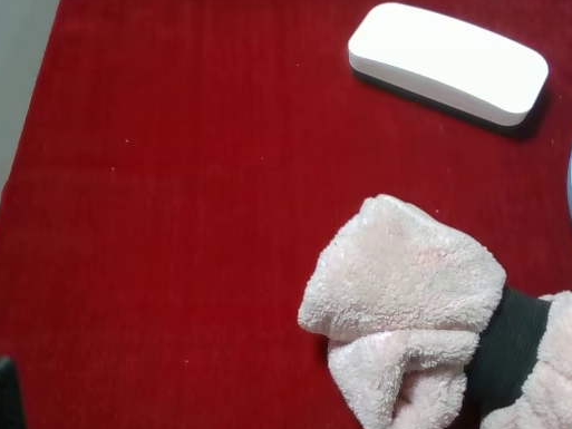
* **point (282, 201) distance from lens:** 456 mm.
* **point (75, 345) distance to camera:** 393 mm.
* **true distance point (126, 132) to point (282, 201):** 128 mm.
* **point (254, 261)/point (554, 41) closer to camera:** Point (254, 261).
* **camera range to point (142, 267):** 424 mm.
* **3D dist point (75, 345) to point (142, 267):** 62 mm.
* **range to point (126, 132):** 490 mm.
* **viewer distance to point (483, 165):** 477 mm.
